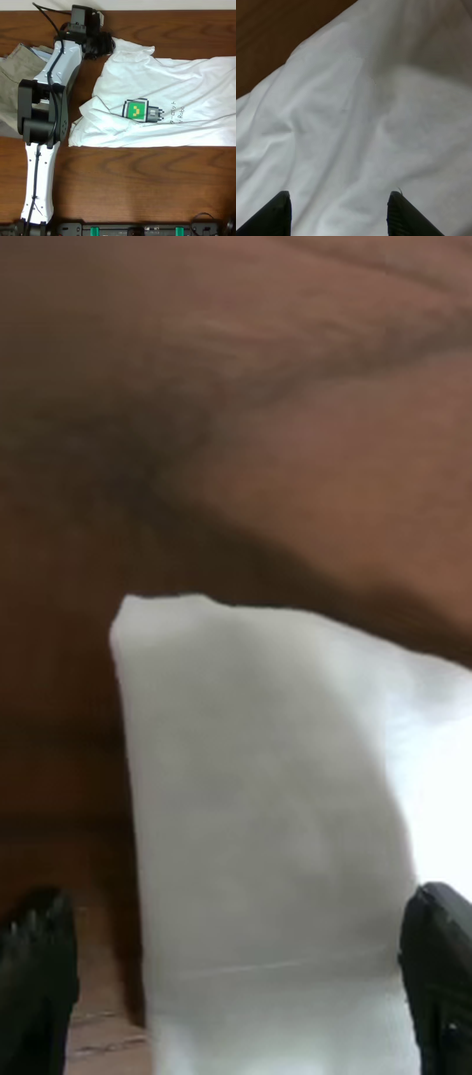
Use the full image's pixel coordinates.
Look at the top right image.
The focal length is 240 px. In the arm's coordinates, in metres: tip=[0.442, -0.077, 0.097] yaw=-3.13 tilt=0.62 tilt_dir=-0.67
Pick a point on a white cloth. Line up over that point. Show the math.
White cloth: pixel (401, 118)
Spot straight below the gripper: (405, 161)
Error right in the image ≈ -0.004 m
Error up in the image ≈ 0.034 m
Image right, in the arm's axes = (cos(yaw), sin(yaw)) = (cos(-3.13), sin(-3.13)) = (-1.000, -0.012)
Image up, in the arm's axes = (-sin(yaw), cos(yaw)) = (0.012, -1.000)
Move = error right × image right + error up × image up = -0.004 × (-1.000, -0.012) + 0.034 × (0.012, -1.000) = (0.004, -0.034) m
New position = tip + move = (0.442, -0.077) + (0.004, -0.034) = (0.446, -0.111) m
Length of the move = √(0.004² + (-0.034)²) = 0.034 m
Lined up before moving (within 0.02 m)? 0.034 ≥ 0.02, so no
